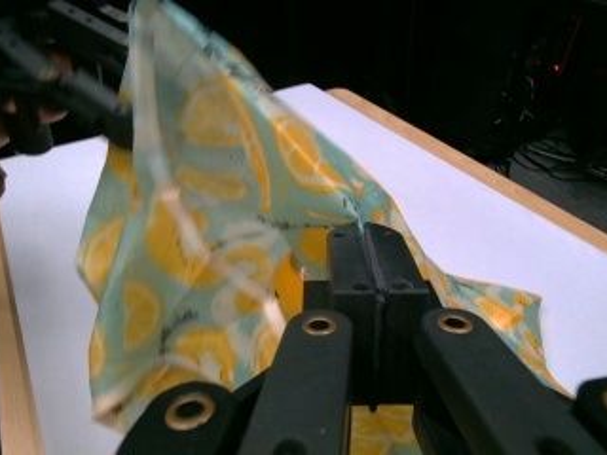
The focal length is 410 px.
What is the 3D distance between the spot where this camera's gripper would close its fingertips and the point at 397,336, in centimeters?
3.7

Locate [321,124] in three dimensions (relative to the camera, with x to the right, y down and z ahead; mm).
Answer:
(28, -158, 632)

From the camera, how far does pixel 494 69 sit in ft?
5.01

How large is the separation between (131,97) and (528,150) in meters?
2.05

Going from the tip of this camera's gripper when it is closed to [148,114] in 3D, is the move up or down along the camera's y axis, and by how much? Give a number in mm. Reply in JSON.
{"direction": "up", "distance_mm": 51}

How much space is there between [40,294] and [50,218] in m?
0.12

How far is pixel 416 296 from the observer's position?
0.252 feet

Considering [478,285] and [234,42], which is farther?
[234,42]

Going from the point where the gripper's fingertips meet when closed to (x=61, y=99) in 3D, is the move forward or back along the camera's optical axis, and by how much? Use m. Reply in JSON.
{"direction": "forward", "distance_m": 0.079}

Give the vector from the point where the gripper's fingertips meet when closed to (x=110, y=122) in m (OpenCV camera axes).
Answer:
(-0.100, -0.053, 0.076)

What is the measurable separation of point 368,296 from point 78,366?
331mm

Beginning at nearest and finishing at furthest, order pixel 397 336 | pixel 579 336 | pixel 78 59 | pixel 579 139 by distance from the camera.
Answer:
pixel 397 336 < pixel 78 59 < pixel 579 336 < pixel 579 139

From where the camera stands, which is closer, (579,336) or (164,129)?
(164,129)

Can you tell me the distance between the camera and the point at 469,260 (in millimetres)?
409

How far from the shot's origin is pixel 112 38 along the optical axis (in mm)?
217

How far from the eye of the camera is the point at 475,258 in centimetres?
41.1

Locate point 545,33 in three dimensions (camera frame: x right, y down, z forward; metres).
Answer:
(1.018, -0.819, 1.670)

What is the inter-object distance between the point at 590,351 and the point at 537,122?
188.3 cm

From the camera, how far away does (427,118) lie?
1768mm

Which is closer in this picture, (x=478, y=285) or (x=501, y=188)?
(x=478, y=285)

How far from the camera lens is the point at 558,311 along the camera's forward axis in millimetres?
359

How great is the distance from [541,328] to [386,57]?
1362 millimetres

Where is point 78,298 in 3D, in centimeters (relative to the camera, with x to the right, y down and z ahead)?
(-20.3, 6.5, 38.4)

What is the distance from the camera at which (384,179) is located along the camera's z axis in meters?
0.52

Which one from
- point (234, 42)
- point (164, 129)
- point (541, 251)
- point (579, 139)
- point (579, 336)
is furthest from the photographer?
point (579, 139)

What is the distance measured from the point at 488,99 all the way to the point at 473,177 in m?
1.26

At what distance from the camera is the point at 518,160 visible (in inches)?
71.31
